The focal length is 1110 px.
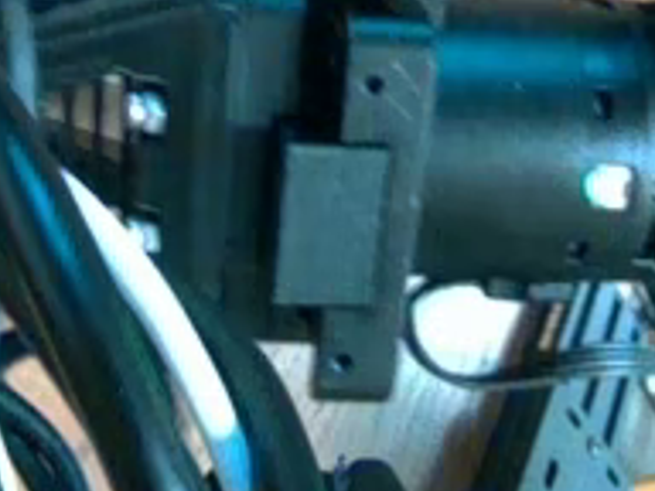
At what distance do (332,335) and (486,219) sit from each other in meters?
0.034

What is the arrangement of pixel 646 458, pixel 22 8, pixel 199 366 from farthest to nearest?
pixel 646 458
pixel 22 8
pixel 199 366

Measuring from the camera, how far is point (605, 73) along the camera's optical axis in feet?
0.609

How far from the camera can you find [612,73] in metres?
0.186

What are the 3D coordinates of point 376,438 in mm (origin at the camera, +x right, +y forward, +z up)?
(18, 430, -72)

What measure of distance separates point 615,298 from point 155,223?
0.413 m

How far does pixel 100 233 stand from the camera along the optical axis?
0.079 m

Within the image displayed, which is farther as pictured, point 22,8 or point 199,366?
point 22,8

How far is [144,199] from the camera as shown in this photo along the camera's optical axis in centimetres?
17.4

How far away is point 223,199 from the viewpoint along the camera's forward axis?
17.1cm

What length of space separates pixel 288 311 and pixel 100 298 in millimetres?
106

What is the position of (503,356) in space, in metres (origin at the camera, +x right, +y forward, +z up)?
(0.079, 0.512, -0.049)

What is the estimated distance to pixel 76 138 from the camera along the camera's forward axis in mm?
177

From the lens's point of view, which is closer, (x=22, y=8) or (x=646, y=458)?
(x=22, y=8)

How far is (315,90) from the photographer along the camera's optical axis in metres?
0.169

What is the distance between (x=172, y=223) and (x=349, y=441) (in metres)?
0.258

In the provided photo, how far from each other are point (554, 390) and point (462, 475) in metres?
0.053

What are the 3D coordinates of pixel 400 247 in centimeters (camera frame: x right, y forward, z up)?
(1.1, 16.7, 0.0)

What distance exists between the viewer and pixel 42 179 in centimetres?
7.4

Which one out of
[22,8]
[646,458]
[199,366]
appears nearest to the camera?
[199,366]

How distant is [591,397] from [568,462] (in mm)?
38

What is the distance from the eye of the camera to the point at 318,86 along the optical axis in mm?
168
